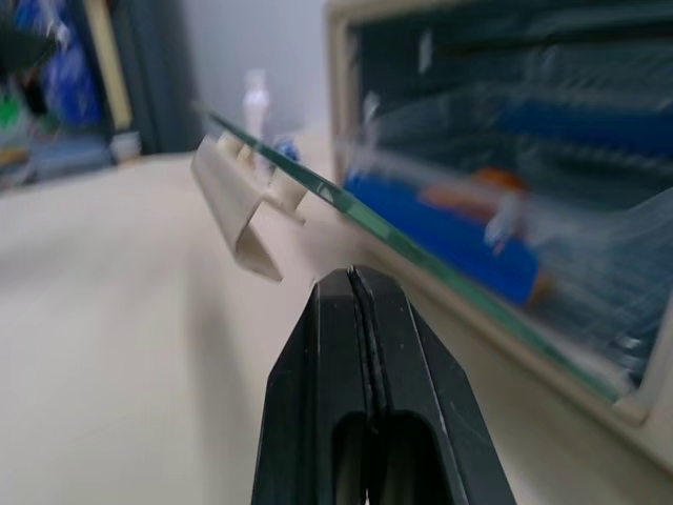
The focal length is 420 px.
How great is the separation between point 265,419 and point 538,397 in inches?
6.66

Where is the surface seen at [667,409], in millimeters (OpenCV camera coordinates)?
(110, 52, 134)

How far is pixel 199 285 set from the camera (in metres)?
0.316

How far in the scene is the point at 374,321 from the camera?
7.0 cm

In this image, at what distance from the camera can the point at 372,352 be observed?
6.4 cm

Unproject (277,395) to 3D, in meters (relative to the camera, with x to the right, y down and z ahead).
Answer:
(-0.008, 0.021, 0.061)

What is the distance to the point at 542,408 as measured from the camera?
180 mm

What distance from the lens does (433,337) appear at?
0.069 m

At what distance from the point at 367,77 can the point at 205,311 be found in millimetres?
204

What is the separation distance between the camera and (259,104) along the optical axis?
579mm

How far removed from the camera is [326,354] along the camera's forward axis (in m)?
0.064

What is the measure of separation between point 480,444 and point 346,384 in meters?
0.020

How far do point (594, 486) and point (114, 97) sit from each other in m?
1.211

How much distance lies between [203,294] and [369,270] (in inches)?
9.49

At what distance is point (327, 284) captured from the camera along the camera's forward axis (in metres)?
0.080

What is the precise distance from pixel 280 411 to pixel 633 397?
144 mm

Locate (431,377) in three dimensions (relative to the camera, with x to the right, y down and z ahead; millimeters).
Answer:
(15, 19, 62)

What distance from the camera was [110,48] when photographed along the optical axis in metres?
1.001
